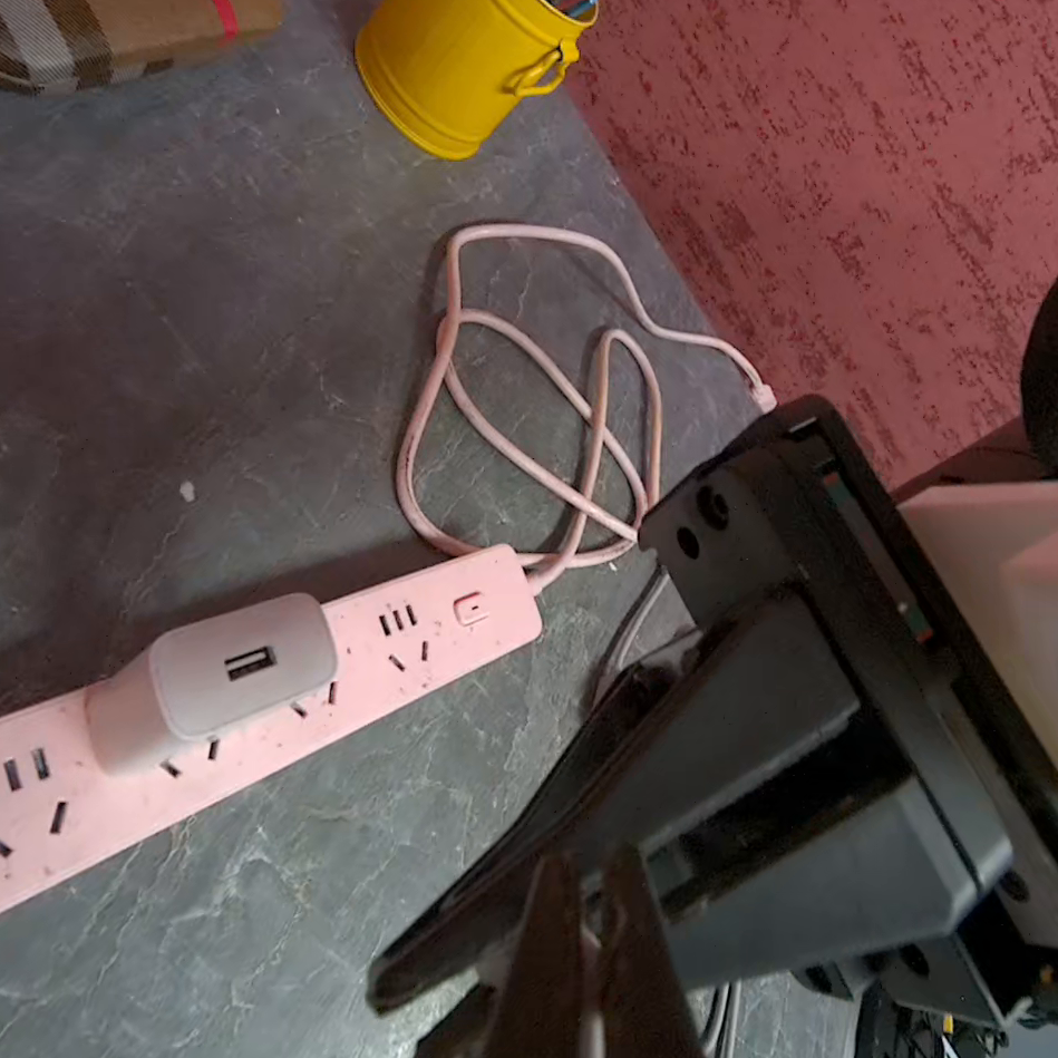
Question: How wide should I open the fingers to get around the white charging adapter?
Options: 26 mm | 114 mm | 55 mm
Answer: 26 mm

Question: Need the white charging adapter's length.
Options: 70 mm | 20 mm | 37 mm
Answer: 70 mm

